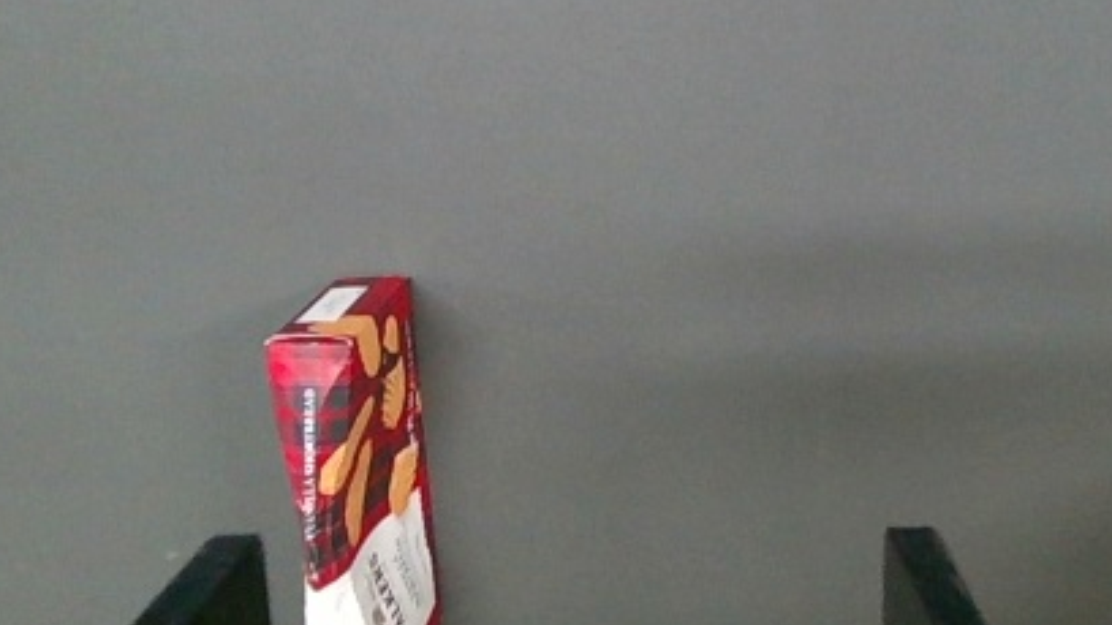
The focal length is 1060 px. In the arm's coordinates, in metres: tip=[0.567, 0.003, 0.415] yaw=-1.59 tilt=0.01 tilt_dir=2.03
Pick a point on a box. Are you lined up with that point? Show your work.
Box: pixel (346, 392)
Going straight down, the gripper lands at: (628, 170)
Gap right in the picture ≈ -0.129 m
Gap up in the picture ≈ -0.089 m
Picture right, in the arm's axes = (cos(yaw), sin(yaw)) = (cos(-1.59), sin(-1.59)) = (-0.019, -1.000)
Picture up, in the arm's axes = (-sin(yaw), cos(yaw)) = (1.000, -0.019)
Move = gap right · picture right + gap up · picture up = -0.129 · (-0.019, -1.000) + (-0.089) · (1.000, -0.019) = (-0.087, 0.131) m
Goal = tip + move = (0.567, 0.003) + (-0.087, 0.131) = (0.480, 0.134) m
Length of the move = √((-0.087)² + 0.131²) = 0.157 m
Lined up (within 0.02 m)? 0.157 ≥ 0.02, so no
